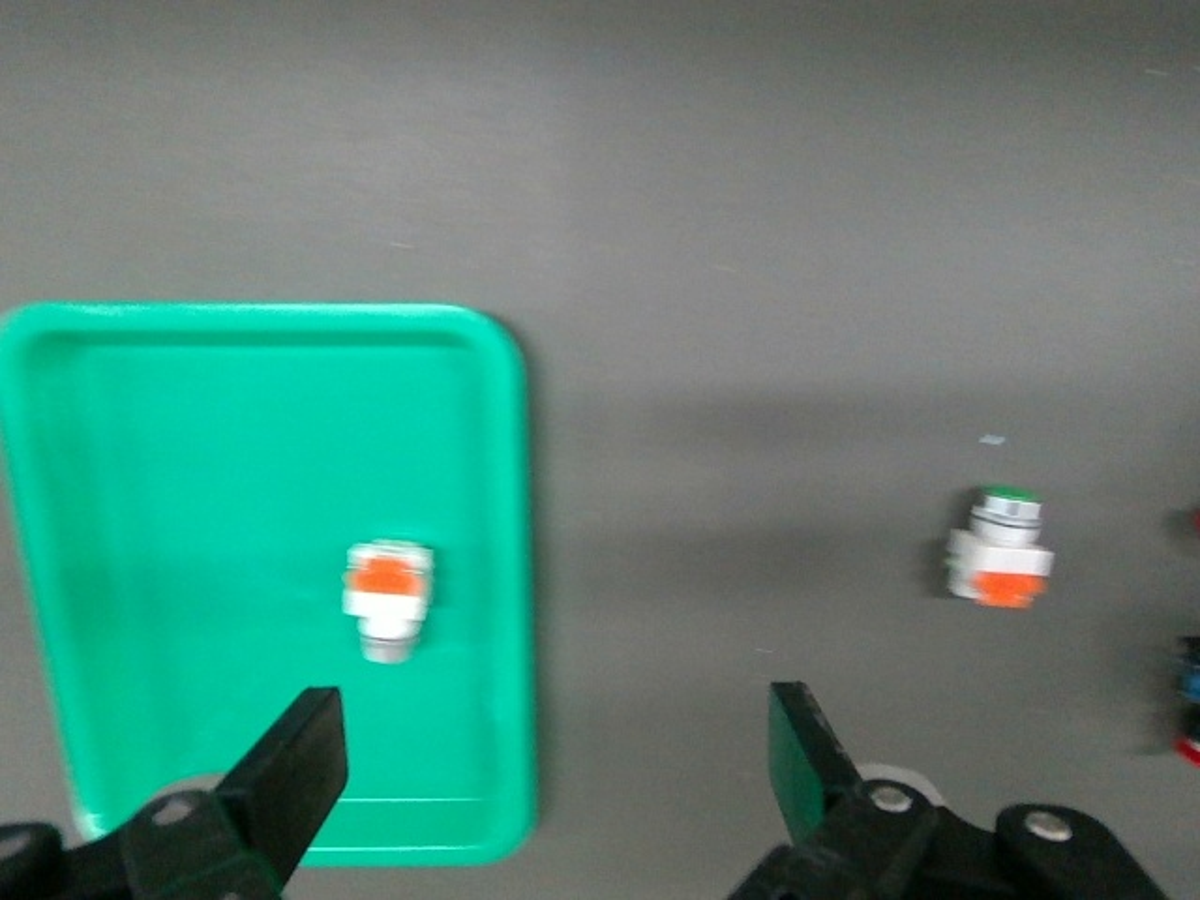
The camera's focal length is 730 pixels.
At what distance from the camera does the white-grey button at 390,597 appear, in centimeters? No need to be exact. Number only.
39
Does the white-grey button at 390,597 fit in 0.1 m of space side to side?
Yes.
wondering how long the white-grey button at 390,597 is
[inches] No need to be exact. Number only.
3
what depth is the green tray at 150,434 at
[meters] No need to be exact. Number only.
0.39
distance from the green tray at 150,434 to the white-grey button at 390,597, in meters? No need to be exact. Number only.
0.16
